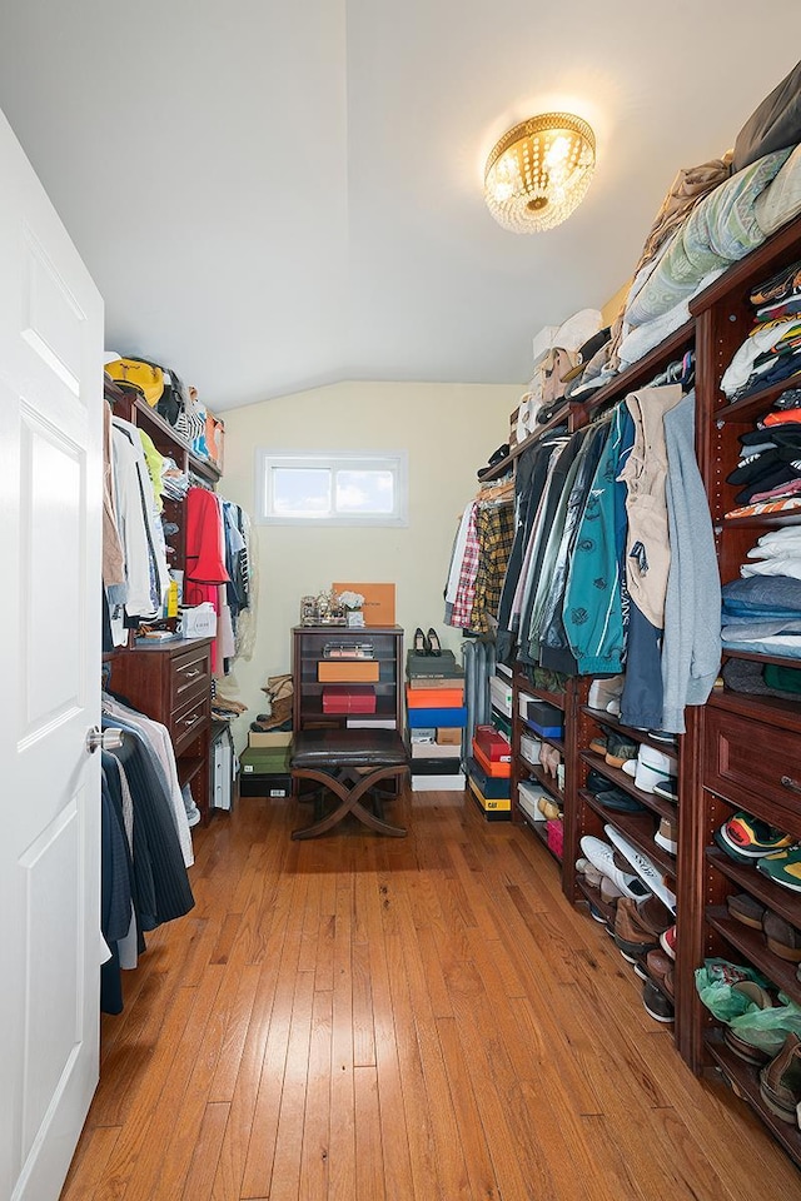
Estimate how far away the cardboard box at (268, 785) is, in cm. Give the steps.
Edge pixels: (239, 785), (291, 786)
Physical span ~ 30.7 cm
Span in pixels = sqrt((291 - 239)**2 + (786 - 785)**2) = 52 px
Focal length ~ 590 px
Distance from the camera = focal length * physical span / span in pixels = 590 * 30.7 / 52 = 348.3 cm
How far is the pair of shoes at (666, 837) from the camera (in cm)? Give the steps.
Edge pixels: (665, 818), (665, 852)
Physical span ~ 9.4 cm
Span in pixels = 852 - 818 = 34 px
Distance from the camera = focal length * physical span / span in pixels = 590 * 9.4 / 34 = 163.1 cm
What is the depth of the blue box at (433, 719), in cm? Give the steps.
Edge pixels: (407, 719), (466, 718)
Physical span ~ 35.3 cm
Span in pixels = sqrt((466 - 407)**2 + (719 - 718)**2) = 59 px
Distance from the camera = focal length * physical span / span in pixels = 590 * 35.3 / 59 = 353.0 cm
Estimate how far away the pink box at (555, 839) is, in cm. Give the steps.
Edge pixels: (555, 818), (558, 861)
Physical span ~ 18.1 cm
Span in pixels = sqrt((558 - 555)**2 + (861 - 818)**2) = 43 px
Distance from the camera = focal length * physical span / span in pixels = 590 * 18.1 / 43 = 248.3 cm
